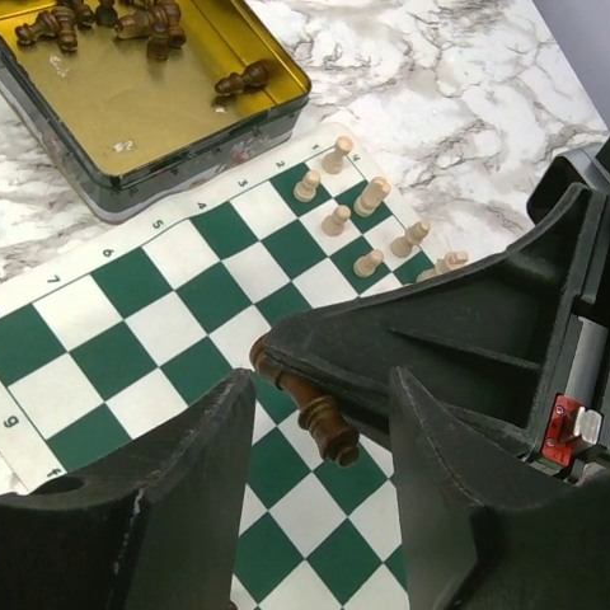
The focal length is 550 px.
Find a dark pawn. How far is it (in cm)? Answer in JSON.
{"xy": [242, 81], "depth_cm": 42.2}
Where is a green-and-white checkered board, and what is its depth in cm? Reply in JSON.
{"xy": [74, 355], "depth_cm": 32.6}
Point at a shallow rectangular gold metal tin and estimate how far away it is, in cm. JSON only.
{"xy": [134, 126], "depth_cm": 38.9}
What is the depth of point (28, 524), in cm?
4.4
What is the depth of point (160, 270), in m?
0.363
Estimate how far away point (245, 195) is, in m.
0.406
